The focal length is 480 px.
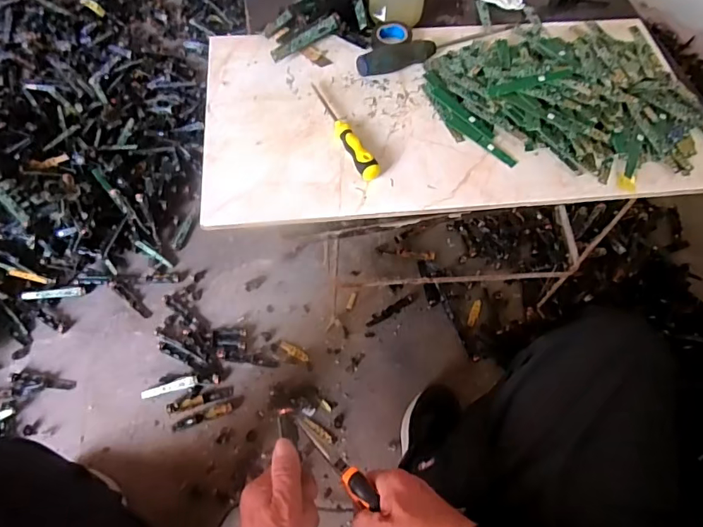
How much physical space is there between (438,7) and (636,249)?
597 mm

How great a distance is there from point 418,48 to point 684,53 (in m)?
0.926

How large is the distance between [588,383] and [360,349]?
498mm

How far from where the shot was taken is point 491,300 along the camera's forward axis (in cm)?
92.2

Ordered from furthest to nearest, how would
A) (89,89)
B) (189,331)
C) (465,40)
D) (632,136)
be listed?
(89,89) > (189,331) > (465,40) > (632,136)

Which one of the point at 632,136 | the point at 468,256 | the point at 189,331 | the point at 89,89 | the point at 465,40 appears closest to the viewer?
the point at 632,136

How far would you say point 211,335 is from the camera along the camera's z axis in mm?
872

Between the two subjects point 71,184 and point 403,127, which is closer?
point 403,127

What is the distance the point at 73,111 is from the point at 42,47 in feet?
0.797

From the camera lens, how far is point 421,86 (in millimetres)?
583

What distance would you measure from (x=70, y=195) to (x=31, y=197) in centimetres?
6.8

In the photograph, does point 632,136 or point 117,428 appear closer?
point 632,136

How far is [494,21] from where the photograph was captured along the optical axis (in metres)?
0.646

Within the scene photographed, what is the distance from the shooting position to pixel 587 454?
393 millimetres

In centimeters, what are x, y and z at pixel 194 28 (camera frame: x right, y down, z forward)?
(-39.4, -59.1, 122.3)

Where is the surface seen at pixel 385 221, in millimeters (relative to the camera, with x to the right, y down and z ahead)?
(36, -44, 502)

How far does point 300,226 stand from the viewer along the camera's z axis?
492 millimetres

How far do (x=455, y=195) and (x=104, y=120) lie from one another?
84.3 cm

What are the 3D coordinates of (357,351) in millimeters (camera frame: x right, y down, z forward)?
(11, 160, 874)

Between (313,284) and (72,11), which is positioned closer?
(313,284)

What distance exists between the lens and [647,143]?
0.534m

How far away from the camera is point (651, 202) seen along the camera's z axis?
3.244 ft

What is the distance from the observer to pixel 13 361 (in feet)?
2.721
